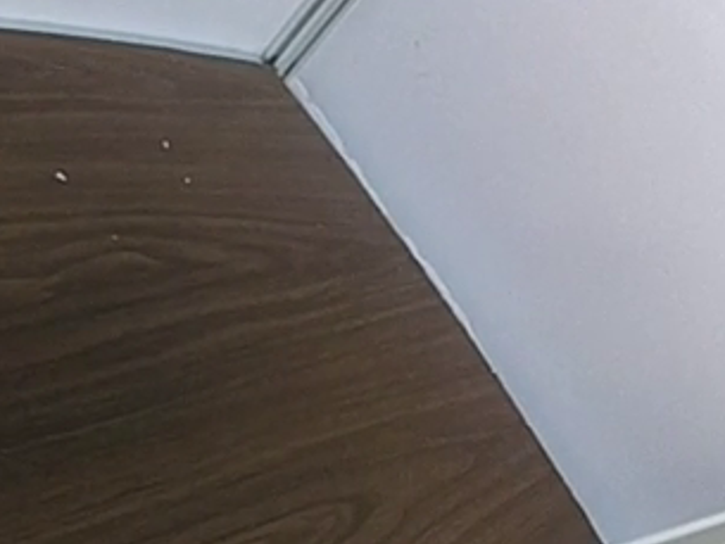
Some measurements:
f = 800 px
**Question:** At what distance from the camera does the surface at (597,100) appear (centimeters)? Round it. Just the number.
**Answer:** 67

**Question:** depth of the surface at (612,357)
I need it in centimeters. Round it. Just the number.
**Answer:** 67

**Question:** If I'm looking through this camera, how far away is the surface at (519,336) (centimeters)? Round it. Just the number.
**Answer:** 72

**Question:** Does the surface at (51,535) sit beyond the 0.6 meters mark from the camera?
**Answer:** Nope.

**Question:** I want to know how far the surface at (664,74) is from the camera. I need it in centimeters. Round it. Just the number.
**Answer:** 63

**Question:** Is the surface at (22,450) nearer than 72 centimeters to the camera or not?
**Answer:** Yep.

